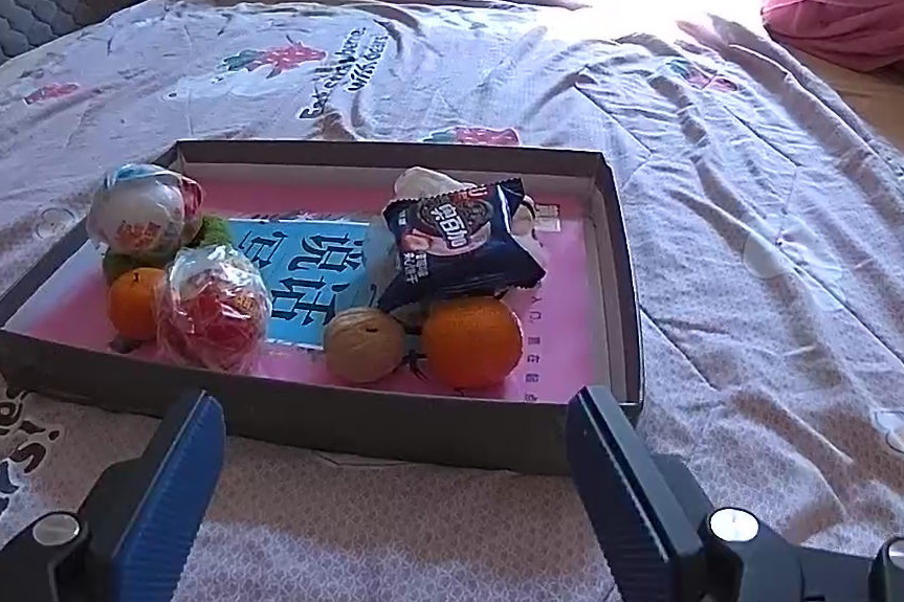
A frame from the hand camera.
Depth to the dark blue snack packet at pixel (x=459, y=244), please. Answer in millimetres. 270
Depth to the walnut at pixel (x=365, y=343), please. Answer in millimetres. 258
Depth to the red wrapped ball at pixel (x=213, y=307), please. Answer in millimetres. 248
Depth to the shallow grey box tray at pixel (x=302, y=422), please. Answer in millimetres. 237
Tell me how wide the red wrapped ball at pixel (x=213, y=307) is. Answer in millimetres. 46
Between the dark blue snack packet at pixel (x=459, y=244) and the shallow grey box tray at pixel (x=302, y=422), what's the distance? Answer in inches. 3.8
